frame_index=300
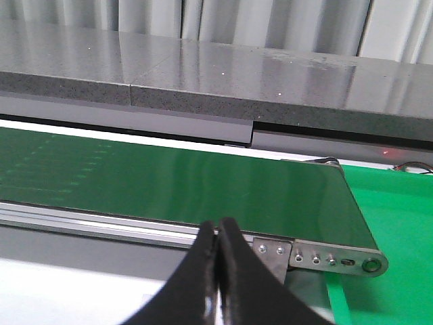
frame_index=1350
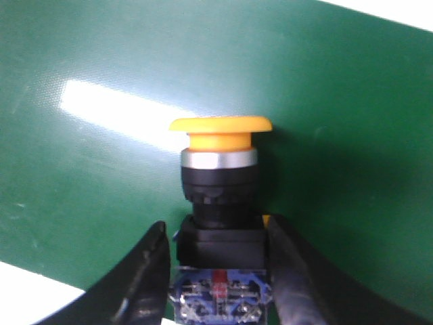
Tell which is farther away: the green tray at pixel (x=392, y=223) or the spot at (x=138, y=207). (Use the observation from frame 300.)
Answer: the green tray at pixel (x=392, y=223)
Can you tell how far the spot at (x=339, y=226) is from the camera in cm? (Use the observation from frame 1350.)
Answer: approx. 13.8 centimeters
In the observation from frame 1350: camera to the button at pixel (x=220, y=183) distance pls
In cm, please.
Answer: approx. 10.2 centimeters
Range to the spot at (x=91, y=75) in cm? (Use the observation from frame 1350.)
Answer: approx. 14.5 centimeters
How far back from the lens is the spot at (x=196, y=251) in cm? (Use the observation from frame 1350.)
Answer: approx. 10.5 centimeters
